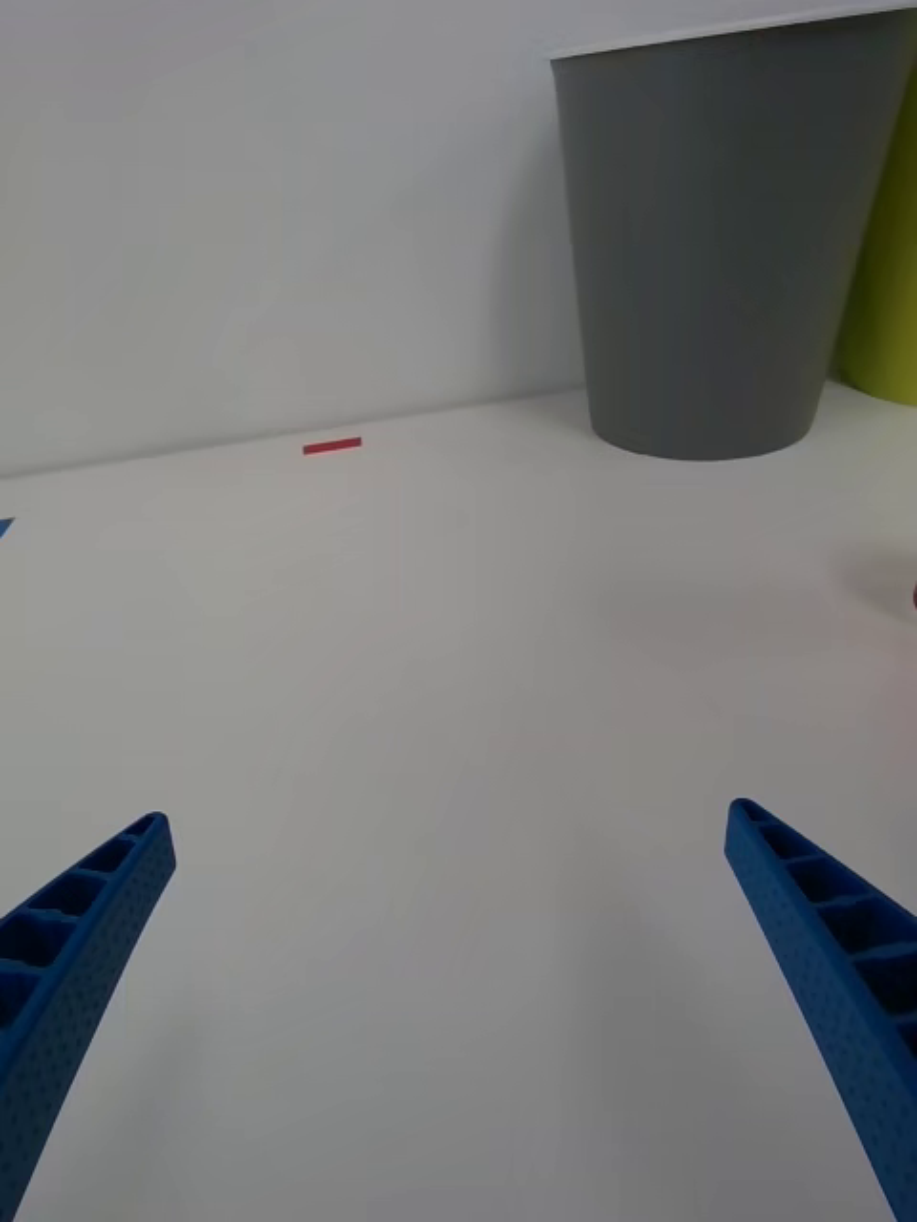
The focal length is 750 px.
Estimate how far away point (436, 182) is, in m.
0.531
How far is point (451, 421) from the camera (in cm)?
60.3
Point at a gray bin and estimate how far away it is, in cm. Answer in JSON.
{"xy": [717, 231], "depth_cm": 40.7}
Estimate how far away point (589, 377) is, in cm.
53.6
